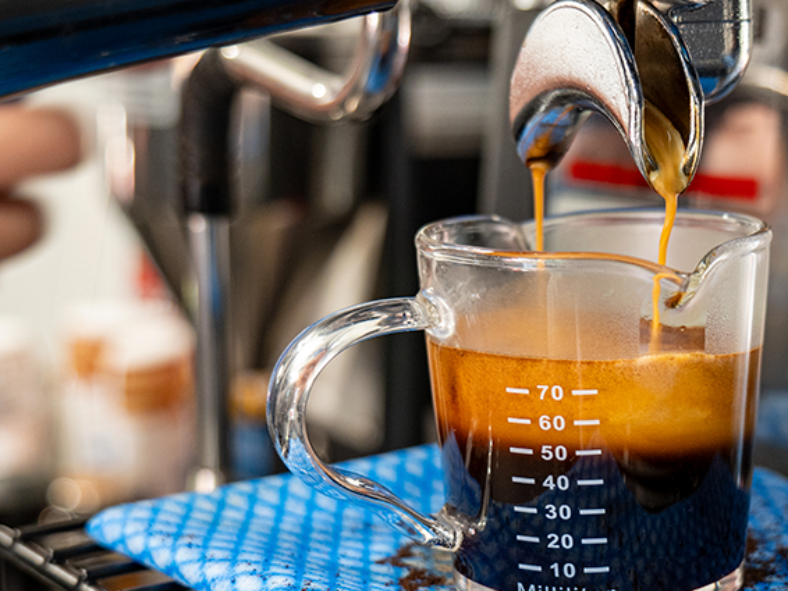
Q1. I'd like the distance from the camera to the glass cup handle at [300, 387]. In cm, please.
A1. 30.9 centimetres

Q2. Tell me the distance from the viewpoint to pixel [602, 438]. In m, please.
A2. 0.303 metres

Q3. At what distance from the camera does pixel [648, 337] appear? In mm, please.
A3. 301 millimetres

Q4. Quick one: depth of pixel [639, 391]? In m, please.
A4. 0.302 metres

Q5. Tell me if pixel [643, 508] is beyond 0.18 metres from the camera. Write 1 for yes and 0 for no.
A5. 1

